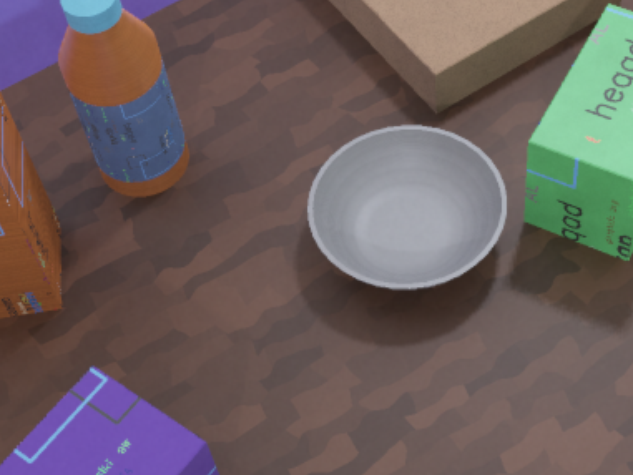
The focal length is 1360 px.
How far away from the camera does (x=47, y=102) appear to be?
0.881 meters

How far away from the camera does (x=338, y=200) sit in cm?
79.7

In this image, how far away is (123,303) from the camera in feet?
2.589

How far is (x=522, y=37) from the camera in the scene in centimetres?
83.9

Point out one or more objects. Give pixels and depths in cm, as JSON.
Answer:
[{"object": "bowl", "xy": [407, 206], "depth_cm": 80.2}]

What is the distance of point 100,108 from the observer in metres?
0.763

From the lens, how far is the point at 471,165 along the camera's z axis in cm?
79.3

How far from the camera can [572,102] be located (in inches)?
29.21
